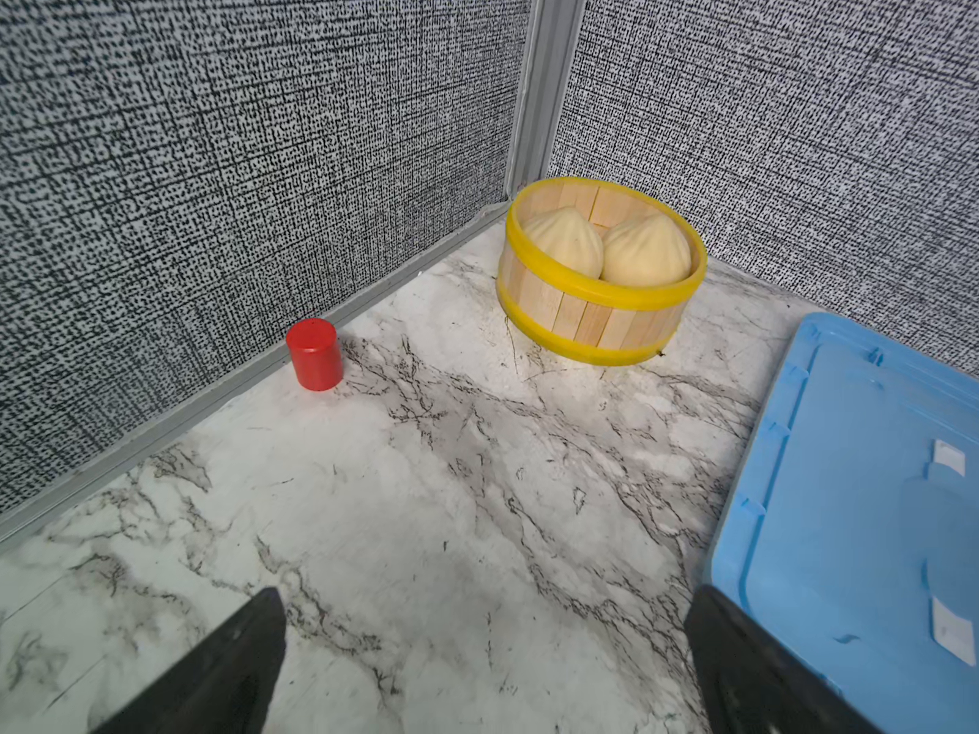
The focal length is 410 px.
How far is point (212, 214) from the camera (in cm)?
27.1
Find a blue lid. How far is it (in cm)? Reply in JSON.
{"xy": [889, 511], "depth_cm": 26.4}
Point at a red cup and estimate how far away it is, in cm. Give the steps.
Pixel: (314, 347)
Endpoints: (306, 319), (327, 389)
Span in the image = √((327 - 306)² + (389 - 319)²) = 73 px
True span ≈ 4.4 cm
Distance = focal length · true span / span in the image = 410 · 4.4 / 73 = 24.7 cm
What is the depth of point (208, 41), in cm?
22.7
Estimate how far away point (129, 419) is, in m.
0.29
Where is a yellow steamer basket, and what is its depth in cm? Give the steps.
Pixel: (599, 322)
Endpoints: (506, 242), (686, 302)
Span in the image = √((686 - 506)² + (302 - 242)²) = 190 px
True span ≈ 13.7 cm
Distance = focal length · true span / span in the image = 410 · 13.7 / 190 = 29.6 cm
